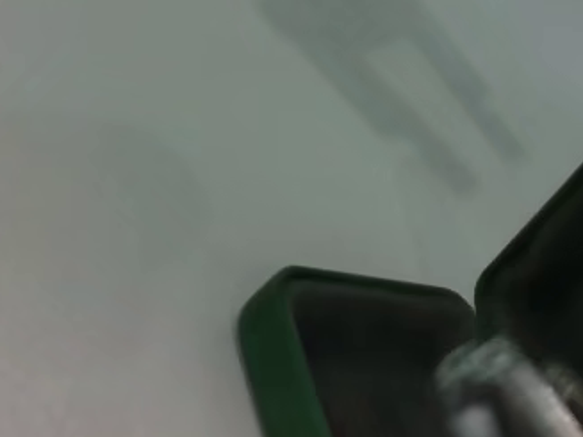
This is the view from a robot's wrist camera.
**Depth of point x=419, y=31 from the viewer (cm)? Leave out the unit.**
39.8

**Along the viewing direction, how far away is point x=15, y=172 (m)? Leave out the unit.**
0.230

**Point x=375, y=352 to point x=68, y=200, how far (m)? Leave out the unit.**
0.077

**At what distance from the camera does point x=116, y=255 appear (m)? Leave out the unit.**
0.234

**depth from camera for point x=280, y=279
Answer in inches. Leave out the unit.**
9.5

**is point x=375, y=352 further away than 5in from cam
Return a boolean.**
true

